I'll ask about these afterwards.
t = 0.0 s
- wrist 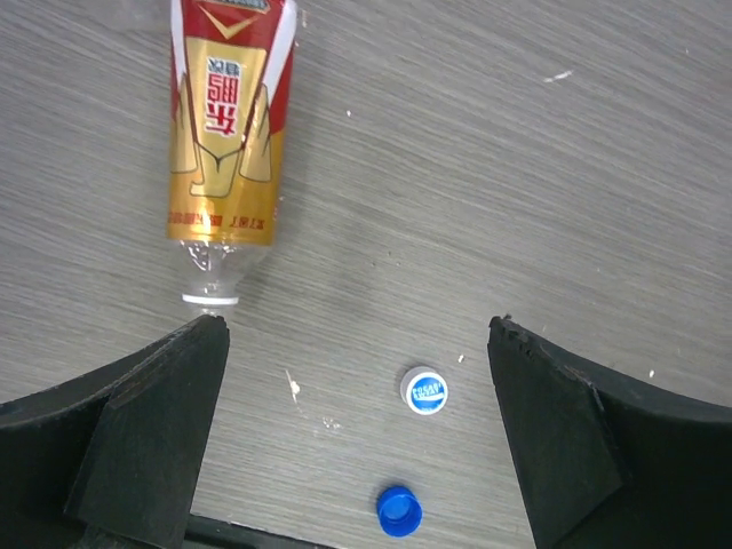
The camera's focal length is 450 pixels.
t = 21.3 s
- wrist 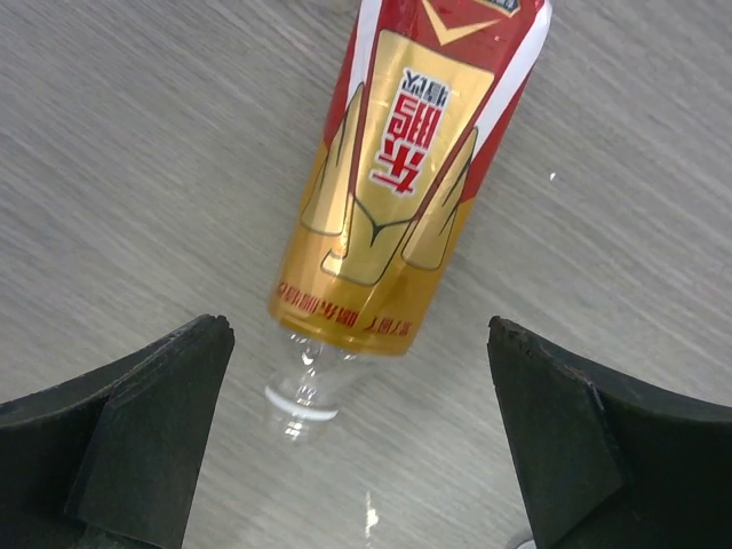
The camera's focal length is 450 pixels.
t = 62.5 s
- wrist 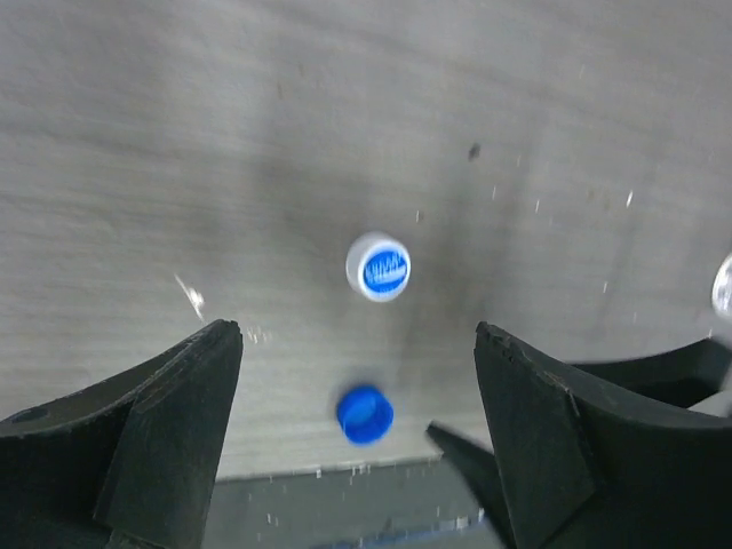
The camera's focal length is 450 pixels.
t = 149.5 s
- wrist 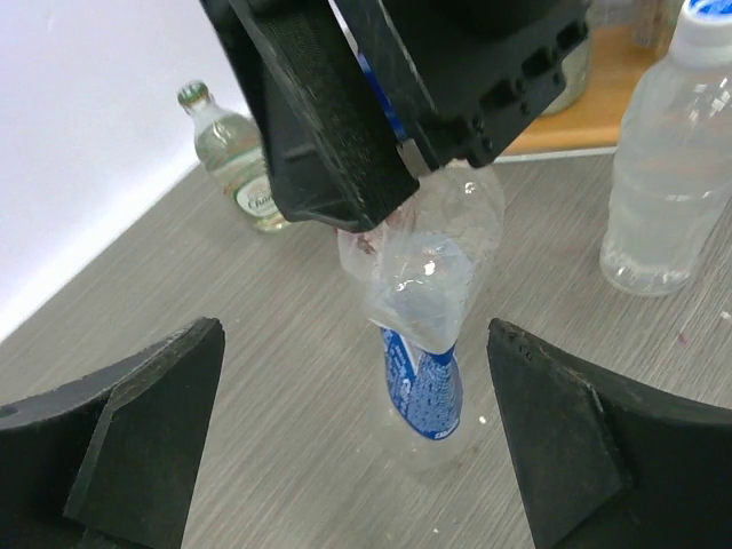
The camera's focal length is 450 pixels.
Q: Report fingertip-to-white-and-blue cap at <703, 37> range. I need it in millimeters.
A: 195mm
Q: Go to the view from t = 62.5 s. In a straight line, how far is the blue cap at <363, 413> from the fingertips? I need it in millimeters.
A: 120mm
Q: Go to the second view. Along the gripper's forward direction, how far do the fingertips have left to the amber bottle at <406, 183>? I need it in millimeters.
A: 31mm
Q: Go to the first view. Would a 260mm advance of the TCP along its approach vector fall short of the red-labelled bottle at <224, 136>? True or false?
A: false
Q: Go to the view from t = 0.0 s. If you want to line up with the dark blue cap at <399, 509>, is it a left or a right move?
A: right
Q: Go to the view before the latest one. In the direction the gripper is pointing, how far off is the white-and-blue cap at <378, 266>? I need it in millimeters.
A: 62mm
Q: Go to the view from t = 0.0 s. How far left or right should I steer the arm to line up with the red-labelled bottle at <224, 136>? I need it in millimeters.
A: left: 67mm
